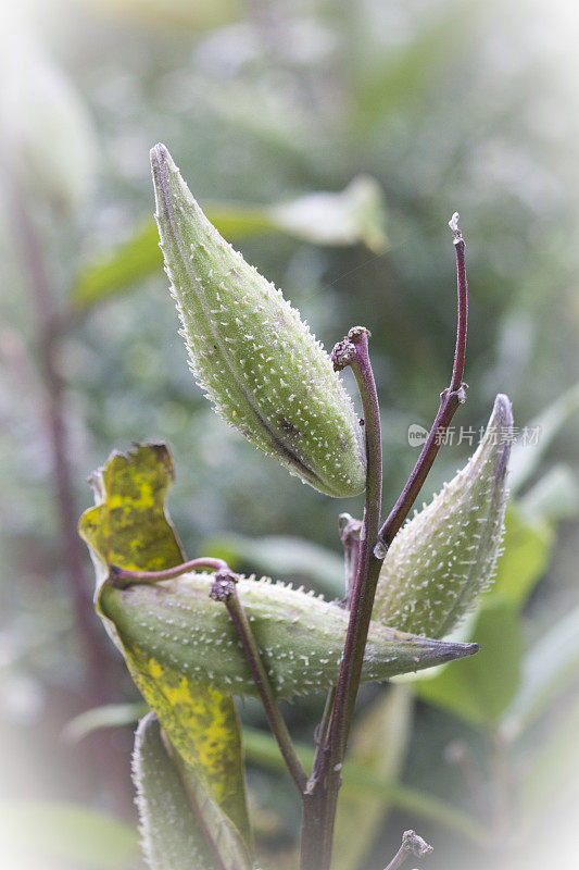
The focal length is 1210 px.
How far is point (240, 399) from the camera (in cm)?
28.9
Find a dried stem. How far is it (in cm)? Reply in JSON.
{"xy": [442, 411], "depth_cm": 28.7}
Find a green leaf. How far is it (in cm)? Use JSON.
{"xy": [164, 688], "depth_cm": 30.9}
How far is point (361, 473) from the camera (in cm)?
28.7
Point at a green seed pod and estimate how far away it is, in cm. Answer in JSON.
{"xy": [276, 633], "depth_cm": 29.8}
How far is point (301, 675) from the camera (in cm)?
29.7
